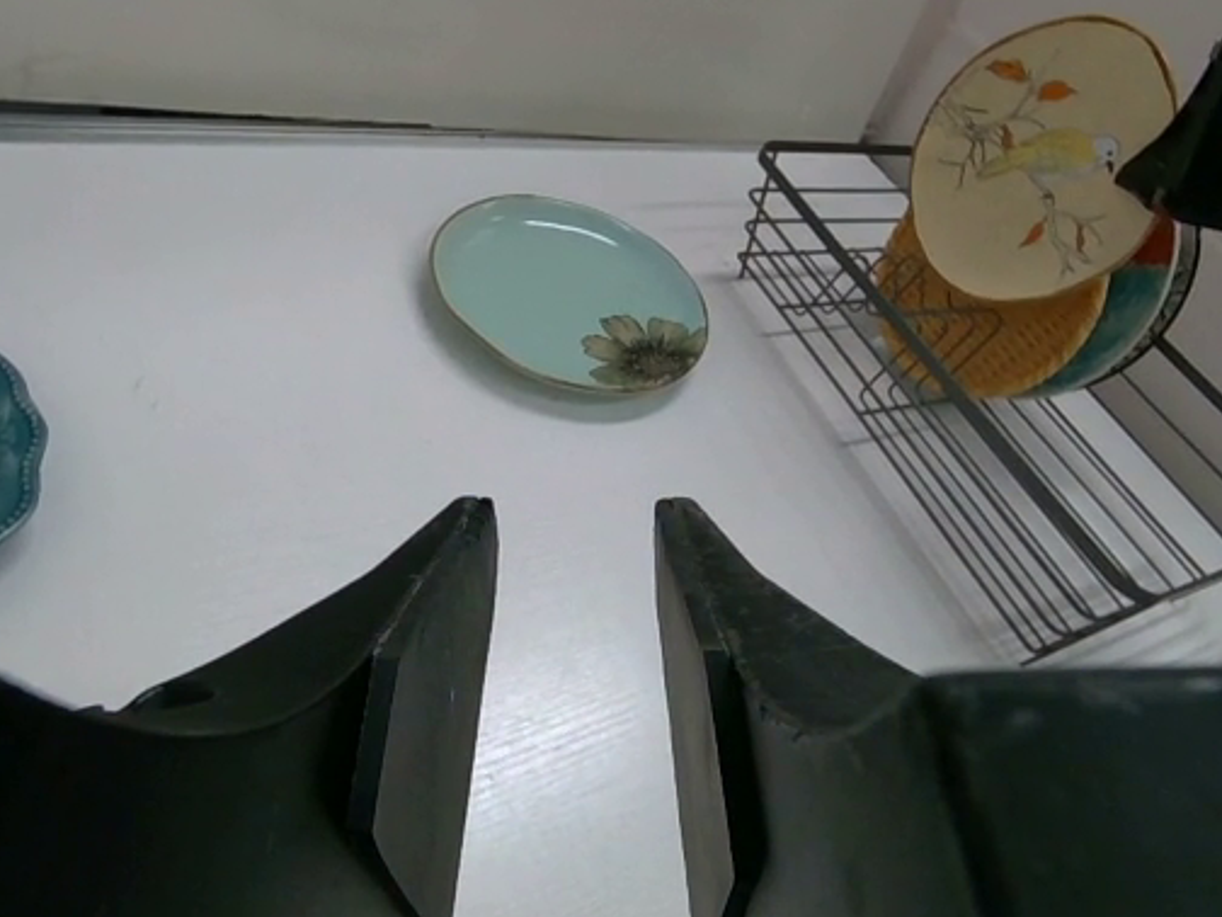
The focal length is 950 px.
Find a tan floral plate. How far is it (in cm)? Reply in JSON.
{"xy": [1024, 214], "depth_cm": 64.3}
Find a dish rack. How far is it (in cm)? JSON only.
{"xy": [1051, 559], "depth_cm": 65.8}
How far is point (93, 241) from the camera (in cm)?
55.6
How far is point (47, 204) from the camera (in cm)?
56.5
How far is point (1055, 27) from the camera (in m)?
0.63
